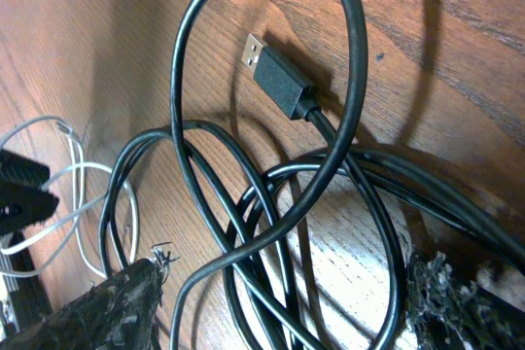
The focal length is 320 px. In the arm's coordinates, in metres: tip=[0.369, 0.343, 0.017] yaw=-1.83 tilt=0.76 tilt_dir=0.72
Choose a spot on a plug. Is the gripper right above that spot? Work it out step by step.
Plug: at (283, 82)
Where the gripper would land: (323, 265)
Error right in the picture ≈ -0.011 m
Error up in the picture ≈ 0.068 m
Picture right, in the arm's axes = (cos(yaw), sin(yaw)) = (cos(-1.83), sin(-1.83)) = (-0.256, -0.967)
Picture up, in the arm's axes = (-sin(yaw), cos(yaw)) = (0.967, -0.256)
Move = error right · picture right + error up · picture up = -0.011 · (-0.256, -0.967) + 0.068 · (0.967, -0.256) = (0.069, -0.007) m
New position = tip + move = (0.369, 0.343) + (0.069, -0.007) = (0.438, 0.336) m
Distance to move = √(0.069² + (-0.007)²) = 0.069 m
Lined up (within 0.02 m)? 0.069 ≥ 0.02, so no
